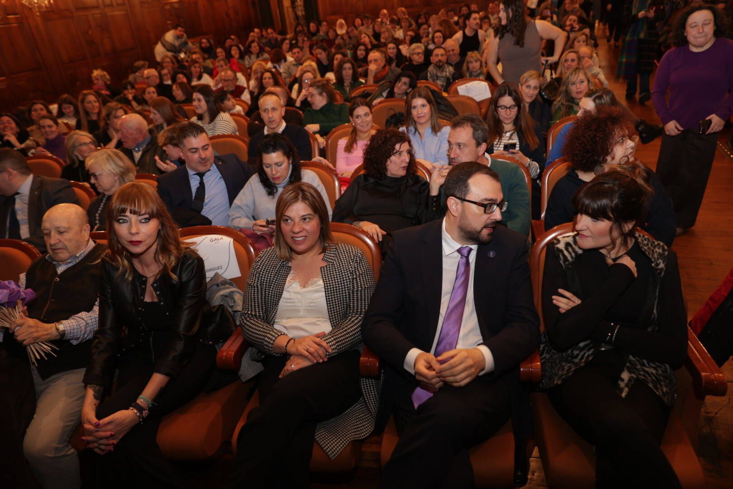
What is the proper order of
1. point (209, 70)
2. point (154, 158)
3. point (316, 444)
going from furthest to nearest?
1. point (209, 70)
2. point (154, 158)
3. point (316, 444)

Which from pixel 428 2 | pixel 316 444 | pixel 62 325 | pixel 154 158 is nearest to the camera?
pixel 316 444

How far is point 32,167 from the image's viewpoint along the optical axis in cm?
454

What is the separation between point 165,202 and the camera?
3.26m

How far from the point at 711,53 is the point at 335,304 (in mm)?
3251

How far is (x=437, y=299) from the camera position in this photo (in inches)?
76.6

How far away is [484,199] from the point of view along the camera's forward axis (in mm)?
1883

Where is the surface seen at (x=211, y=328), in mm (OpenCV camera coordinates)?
(-702, 381, 2205)

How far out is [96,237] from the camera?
8.58 feet

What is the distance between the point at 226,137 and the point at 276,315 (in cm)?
240

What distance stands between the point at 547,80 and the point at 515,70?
0.53m

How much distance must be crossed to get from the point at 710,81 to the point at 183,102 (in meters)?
5.99

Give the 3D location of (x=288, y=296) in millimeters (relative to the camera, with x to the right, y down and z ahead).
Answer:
(-346, 233, 2162)

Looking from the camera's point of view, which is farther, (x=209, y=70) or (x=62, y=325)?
(x=209, y=70)

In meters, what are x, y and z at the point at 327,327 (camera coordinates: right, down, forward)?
(-0.17, 0.37, 2.14)

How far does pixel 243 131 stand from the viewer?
5.15m

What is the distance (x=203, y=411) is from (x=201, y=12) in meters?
14.7

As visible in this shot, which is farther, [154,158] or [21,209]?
[154,158]

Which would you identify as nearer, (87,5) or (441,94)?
(441,94)

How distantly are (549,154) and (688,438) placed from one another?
2.34m

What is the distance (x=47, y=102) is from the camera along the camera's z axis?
9281mm

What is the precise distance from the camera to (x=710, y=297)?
6.82 feet

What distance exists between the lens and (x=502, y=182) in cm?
279
